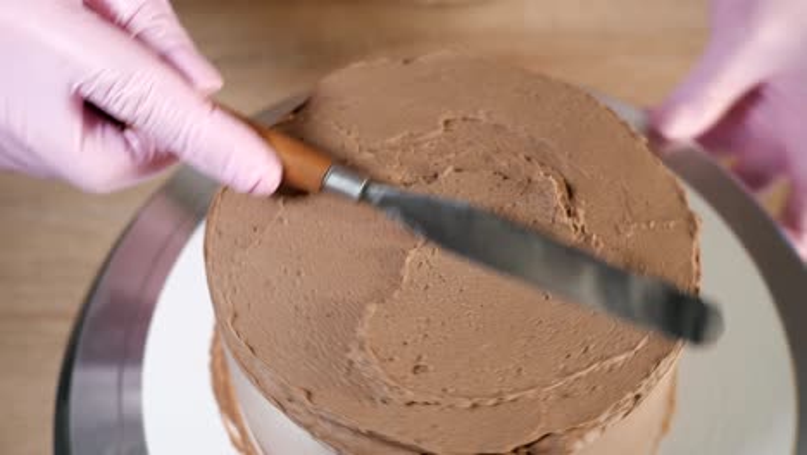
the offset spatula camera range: 0.481 m
